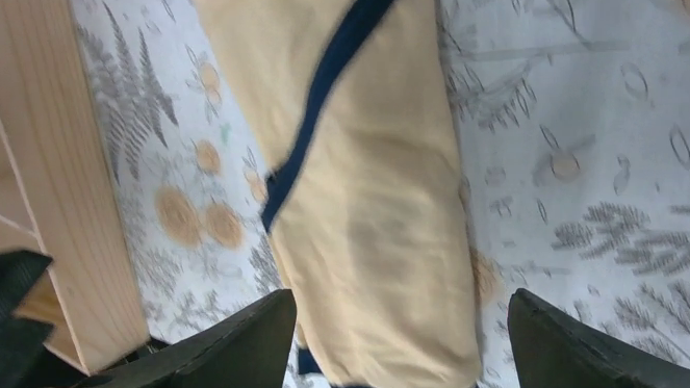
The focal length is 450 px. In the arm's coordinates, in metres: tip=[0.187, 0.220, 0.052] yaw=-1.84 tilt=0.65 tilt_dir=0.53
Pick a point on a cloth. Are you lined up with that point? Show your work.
Cloth: at (368, 238)
Going straight down, the gripper lands at: (442, 254)
Gap right in the image: about -0.029 m
Gap up in the image: about 0.003 m
Image right, in the arm's axes = (cos(yaw), sin(yaw)) = (cos(-1.84), sin(-1.84)) = (-0.266, -0.964)
Image up, in the arm's axes = (-sin(yaw), cos(yaw)) = (0.964, -0.266)
Move = gap right * image right + gap up * image up = -0.029 * (-0.266, -0.964) + 0.003 * (0.964, -0.266) = (0.011, 0.027) m
New position = tip + move = (0.187, 0.220) + (0.011, 0.027) = (0.198, 0.247) m
Distance to move = sqrt(0.011^2 + 0.027^2) = 0.029 m
Lined up (within 0.02 m)? 0.029 >= 0.02, so no
